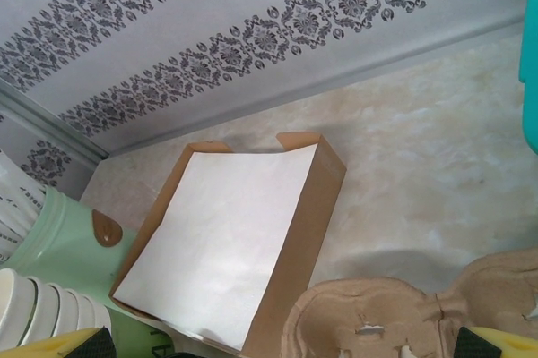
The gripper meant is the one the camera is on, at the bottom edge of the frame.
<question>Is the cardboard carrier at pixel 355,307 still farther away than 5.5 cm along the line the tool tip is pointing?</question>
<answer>yes</answer>
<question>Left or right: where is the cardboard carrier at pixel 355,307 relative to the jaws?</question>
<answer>right</answer>
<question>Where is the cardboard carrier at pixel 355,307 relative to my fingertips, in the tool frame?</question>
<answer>right 5.2 cm, then down 10.0 cm, then forward 13.1 cm</answer>
